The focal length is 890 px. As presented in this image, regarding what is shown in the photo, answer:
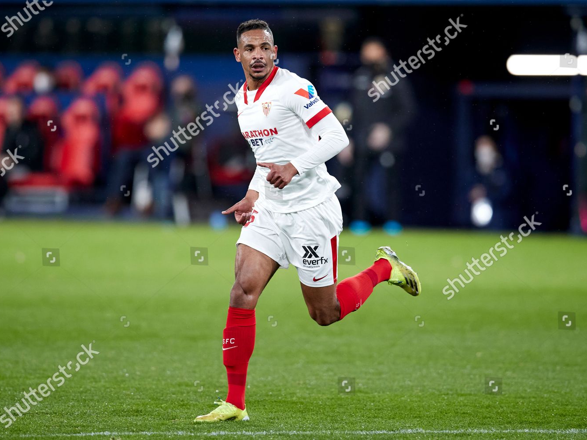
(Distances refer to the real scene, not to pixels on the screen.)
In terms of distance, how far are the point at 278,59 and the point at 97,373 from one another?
11206 millimetres

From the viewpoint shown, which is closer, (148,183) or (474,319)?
(474,319)

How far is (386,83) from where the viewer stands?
15.3 meters

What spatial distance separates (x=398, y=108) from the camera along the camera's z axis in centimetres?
1529

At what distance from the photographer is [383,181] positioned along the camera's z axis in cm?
1665

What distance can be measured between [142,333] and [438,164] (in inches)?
425

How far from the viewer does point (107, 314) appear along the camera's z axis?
857 cm

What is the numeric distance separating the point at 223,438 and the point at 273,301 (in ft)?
16.4

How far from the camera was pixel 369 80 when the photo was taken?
15230 mm

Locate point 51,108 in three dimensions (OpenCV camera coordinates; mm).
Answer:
(-4942, -2282, 18205)

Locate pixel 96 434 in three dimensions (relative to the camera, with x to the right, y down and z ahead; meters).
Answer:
(-0.99, 1.08, 4.47)

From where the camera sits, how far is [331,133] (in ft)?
16.5

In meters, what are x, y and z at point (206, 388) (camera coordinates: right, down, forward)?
(-0.56, 1.09, 5.76)

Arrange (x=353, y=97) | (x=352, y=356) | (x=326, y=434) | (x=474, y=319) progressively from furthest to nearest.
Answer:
(x=353, y=97) → (x=474, y=319) → (x=352, y=356) → (x=326, y=434)

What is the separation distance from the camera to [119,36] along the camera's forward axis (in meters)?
18.3

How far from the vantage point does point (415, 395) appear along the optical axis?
562 cm

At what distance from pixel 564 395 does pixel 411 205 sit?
39.2ft

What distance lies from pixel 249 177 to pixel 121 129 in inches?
113

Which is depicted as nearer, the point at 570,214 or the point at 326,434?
the point at 326,434

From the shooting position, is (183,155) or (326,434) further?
(183,155)

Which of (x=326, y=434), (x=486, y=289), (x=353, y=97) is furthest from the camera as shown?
(x=353, y=97)

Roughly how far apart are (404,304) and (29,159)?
10923 mm

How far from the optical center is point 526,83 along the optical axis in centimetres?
1731
